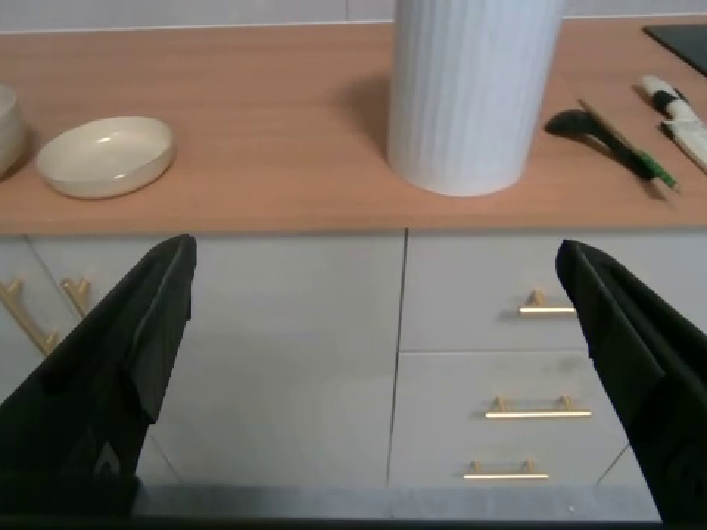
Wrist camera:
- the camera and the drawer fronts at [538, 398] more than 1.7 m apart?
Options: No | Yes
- No
